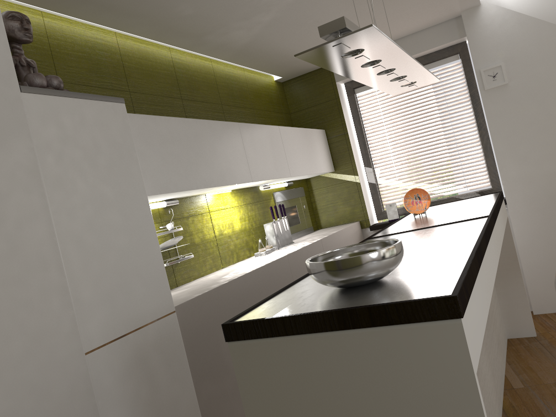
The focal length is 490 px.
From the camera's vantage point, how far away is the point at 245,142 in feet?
11.4

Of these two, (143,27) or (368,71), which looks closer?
(368,71)

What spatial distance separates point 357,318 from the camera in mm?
1229

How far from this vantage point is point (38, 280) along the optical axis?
1703mm

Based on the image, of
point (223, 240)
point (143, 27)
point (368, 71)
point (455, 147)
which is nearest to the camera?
point (368, 71)

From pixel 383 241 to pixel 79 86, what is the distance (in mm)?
1930

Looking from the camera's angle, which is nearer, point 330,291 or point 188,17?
point 330,291

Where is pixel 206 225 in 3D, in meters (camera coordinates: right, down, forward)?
(-0.50, 0.12, 3.42)

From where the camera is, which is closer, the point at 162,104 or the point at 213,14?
the point at 213,14

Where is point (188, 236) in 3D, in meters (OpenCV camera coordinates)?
(-0.59, 0.19, 3.22)

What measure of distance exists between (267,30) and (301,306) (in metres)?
2.61

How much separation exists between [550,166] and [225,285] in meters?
2.96

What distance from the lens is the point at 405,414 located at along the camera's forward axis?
1206mm

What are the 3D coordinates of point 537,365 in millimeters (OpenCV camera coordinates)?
(1712, 1036, 3239)

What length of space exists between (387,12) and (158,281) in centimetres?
275

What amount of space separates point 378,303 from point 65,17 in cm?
240

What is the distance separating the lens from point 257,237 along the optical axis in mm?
4001

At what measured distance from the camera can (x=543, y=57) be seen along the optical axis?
13.0ft

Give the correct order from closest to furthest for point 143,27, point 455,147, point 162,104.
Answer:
point 143,27 < point 162,104 < point 455,147

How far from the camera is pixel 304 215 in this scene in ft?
15.9

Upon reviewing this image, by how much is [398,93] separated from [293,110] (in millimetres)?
1865

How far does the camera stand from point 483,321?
1421 millimetres

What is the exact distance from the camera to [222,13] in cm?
303
